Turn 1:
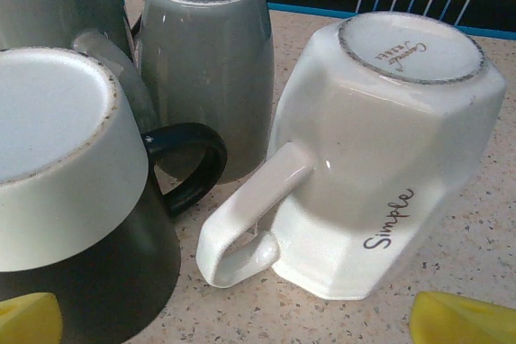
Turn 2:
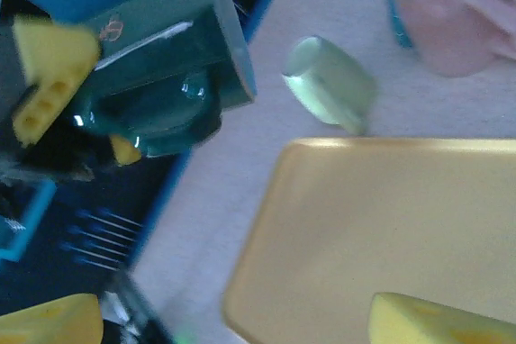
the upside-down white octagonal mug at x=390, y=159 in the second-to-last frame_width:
0.069 metres
